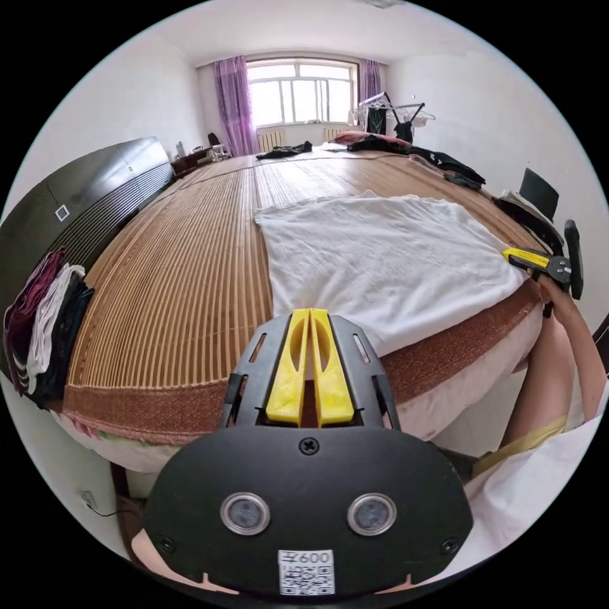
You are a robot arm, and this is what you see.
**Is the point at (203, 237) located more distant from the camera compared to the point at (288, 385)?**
yes

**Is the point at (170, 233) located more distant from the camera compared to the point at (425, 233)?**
yes

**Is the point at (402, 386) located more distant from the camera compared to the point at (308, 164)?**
no

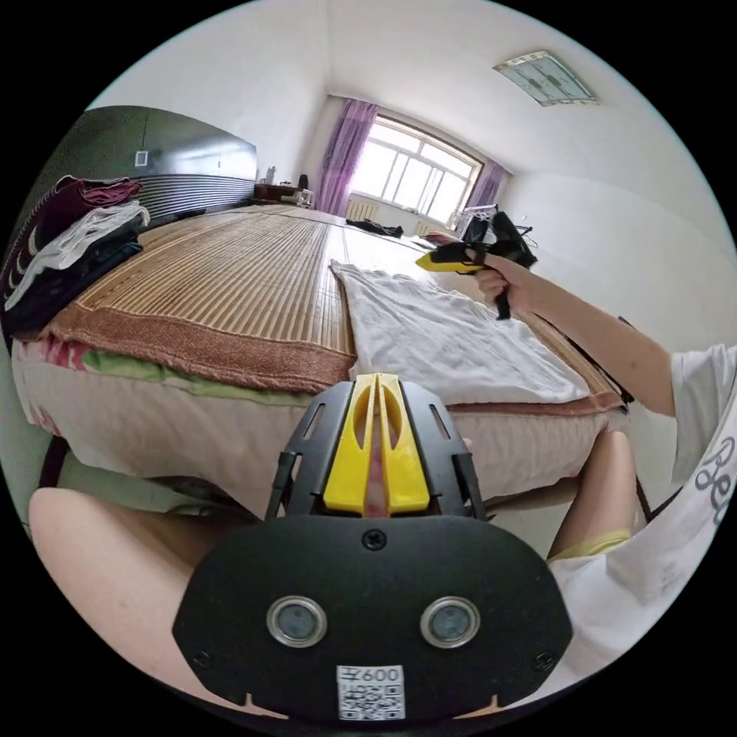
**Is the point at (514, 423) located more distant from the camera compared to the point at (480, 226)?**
no

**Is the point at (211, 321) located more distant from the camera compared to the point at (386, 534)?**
yes

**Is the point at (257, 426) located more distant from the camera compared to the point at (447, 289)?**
no

